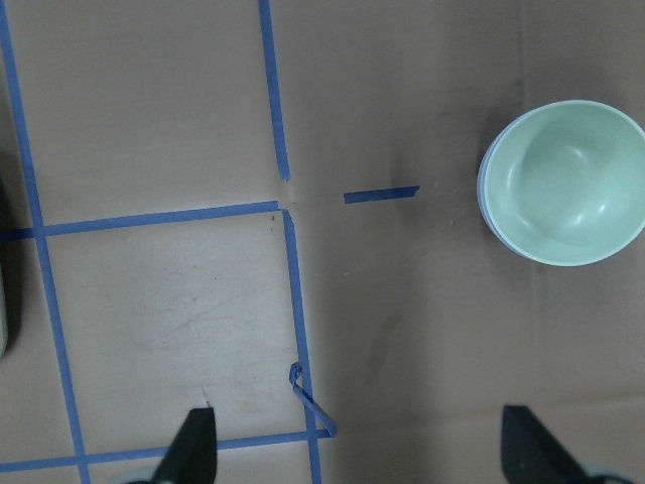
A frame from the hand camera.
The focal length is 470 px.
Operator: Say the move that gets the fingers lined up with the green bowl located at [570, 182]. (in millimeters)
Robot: right 220 millimetres / up 86 millimetres
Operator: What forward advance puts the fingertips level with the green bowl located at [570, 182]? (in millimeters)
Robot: 290 millimetres
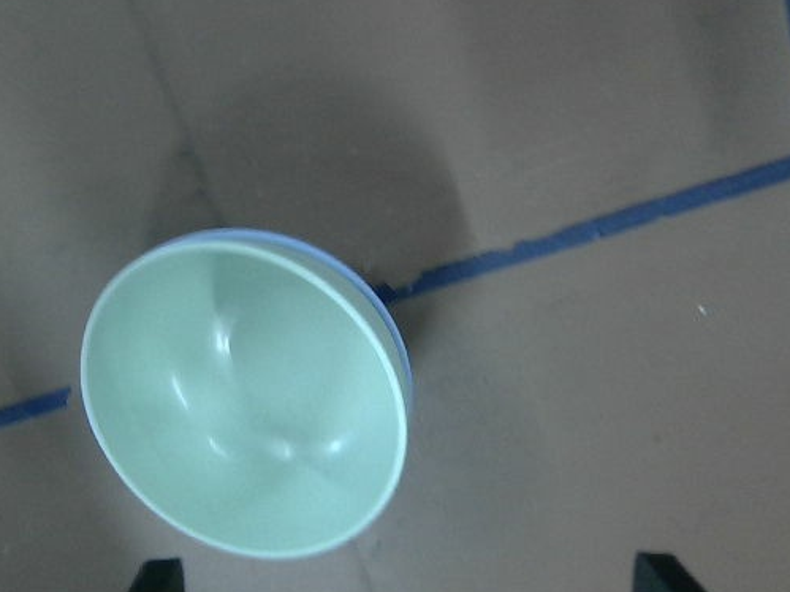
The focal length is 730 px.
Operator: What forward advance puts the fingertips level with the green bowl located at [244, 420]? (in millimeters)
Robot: 184 millimetres
